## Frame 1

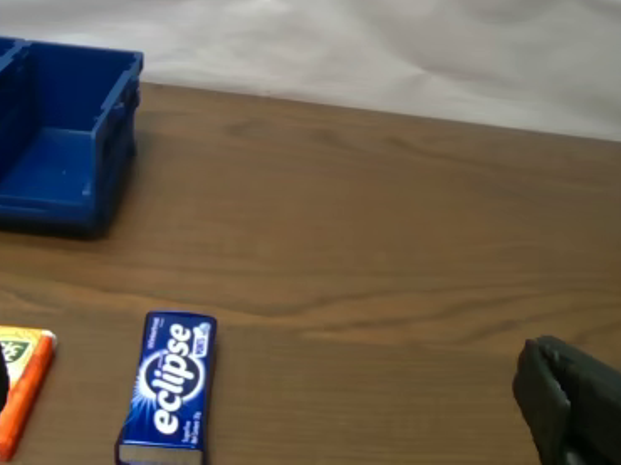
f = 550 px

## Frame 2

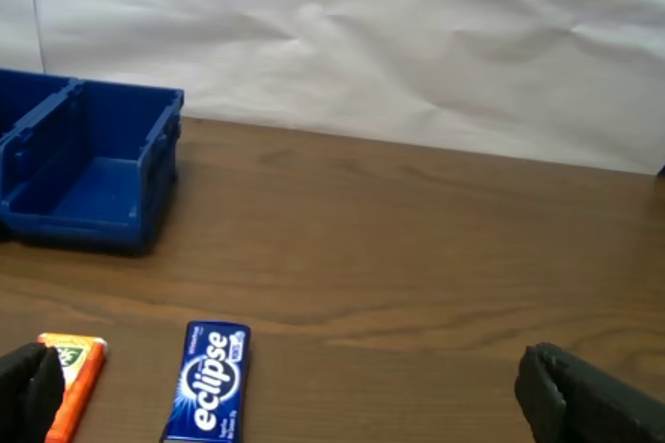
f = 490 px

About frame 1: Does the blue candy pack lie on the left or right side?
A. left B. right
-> A
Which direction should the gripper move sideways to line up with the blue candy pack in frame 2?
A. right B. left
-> B
